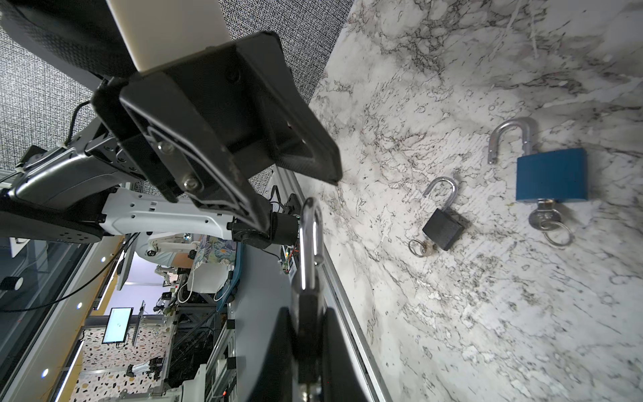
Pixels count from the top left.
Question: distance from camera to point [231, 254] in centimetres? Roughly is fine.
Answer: 83

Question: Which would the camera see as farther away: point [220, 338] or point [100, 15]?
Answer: point [220, 338]

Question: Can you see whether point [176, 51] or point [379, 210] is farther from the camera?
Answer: point [379, 210]

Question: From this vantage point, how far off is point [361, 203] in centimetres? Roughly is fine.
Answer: 35

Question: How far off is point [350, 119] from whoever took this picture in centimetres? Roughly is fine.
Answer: 43

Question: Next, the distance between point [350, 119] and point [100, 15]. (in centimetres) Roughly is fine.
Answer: 36

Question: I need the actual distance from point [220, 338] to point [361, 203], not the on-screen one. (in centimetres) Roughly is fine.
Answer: 71

